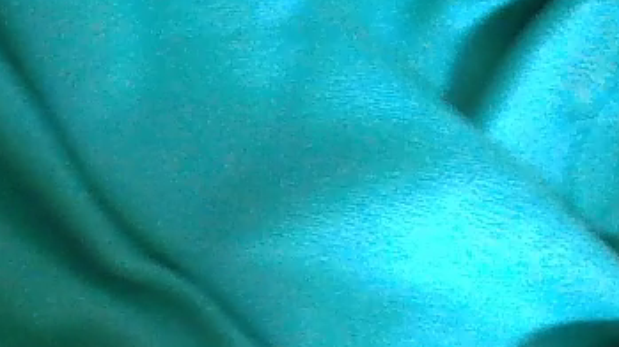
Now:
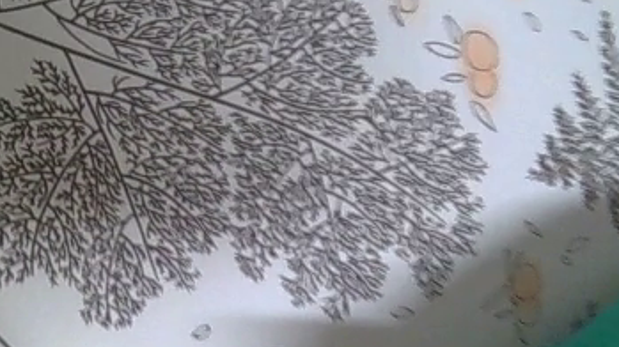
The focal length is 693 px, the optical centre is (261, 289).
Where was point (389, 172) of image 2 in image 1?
out of view
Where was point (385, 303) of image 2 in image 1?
out of view
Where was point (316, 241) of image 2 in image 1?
out of view
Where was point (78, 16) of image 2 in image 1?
out of view
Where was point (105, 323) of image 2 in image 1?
out of view
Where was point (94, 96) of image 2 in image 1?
out of view
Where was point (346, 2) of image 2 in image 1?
out of view
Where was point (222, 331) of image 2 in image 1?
out of view
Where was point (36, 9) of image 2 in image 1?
out of view
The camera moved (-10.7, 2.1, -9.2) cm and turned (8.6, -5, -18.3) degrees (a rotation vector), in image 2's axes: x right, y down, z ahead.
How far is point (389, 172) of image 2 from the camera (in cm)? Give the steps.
In image 1: out of view, so can't triangulate
Depth ≈ 15.8 cm
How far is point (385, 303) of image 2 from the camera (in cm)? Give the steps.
In image 1: out of view, so can't triangulate
Depth ≈ 16.0 cm
